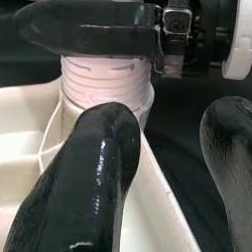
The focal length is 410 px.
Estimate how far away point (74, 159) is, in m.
0.071
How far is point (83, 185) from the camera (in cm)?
6.5
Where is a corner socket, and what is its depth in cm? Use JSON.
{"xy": [103, 86], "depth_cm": 19.7}
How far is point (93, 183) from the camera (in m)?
0.065
